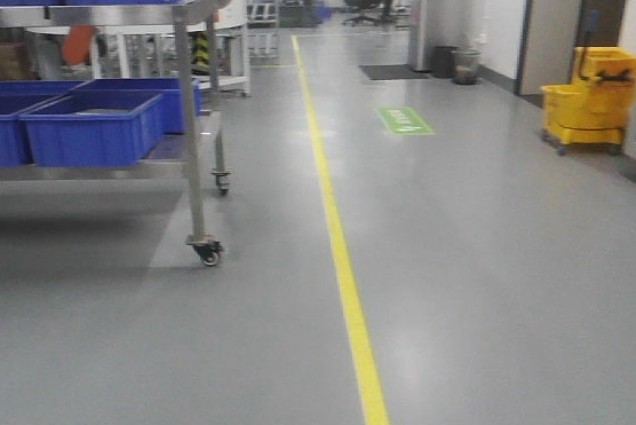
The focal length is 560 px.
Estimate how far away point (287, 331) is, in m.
1.661
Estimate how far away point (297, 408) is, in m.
1.360
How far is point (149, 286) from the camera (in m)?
1.907
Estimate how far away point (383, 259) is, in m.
2.047
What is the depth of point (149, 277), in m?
1.945
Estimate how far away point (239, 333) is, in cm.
166.5
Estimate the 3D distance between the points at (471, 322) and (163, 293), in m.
0.982
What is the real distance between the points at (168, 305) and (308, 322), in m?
0.453
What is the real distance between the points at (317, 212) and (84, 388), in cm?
131.6
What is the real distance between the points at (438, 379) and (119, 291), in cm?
107.9
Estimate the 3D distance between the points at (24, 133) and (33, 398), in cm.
87.1
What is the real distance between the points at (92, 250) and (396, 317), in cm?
118.7
